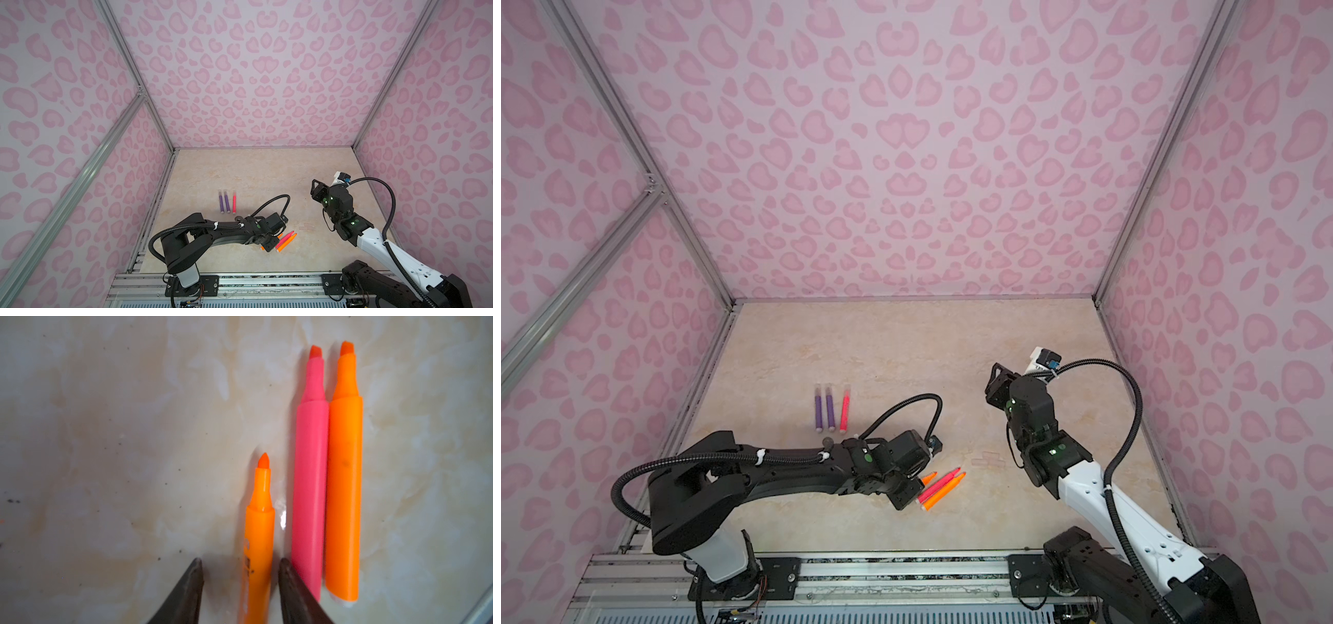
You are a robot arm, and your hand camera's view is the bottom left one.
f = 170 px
lens-to-spot at pixel (156, 330) distance:
9 cm
lens-to-slim orange plastic marker pen @ (260, 529) distance:
8 cm
the spot at pixel (376, 464) camera depth:
10 cm
